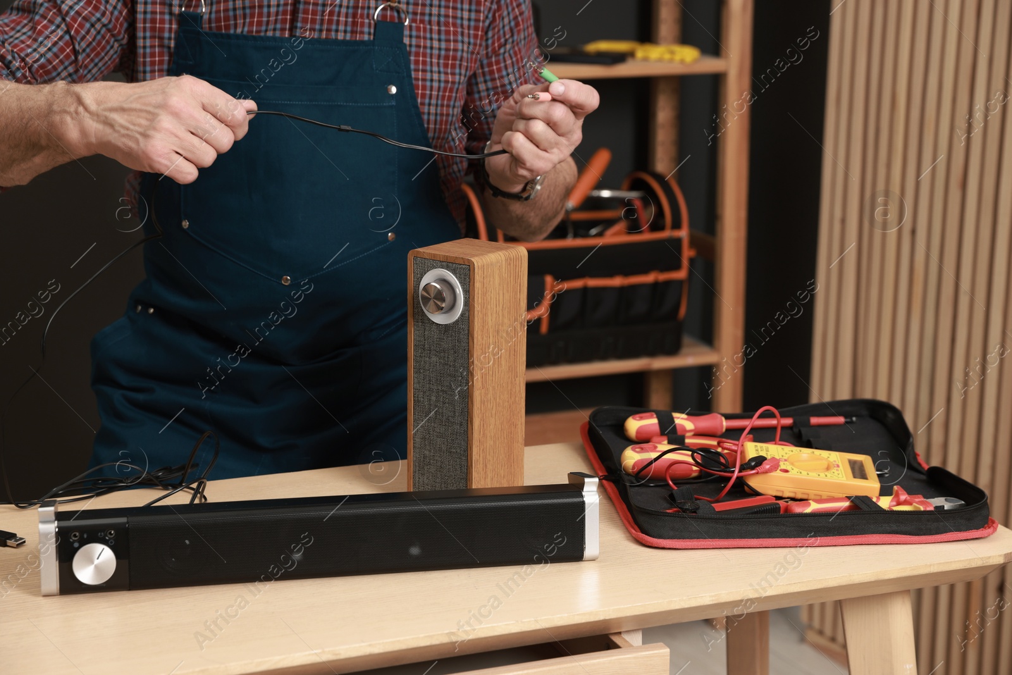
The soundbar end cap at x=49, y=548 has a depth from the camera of 1.12 m.
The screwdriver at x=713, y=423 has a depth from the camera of 1.39 m.
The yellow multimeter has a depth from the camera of 1.27 m.
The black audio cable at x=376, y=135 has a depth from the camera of 1.35 m.
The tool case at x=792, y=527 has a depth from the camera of 1.21 m.
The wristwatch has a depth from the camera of 1.52 m.
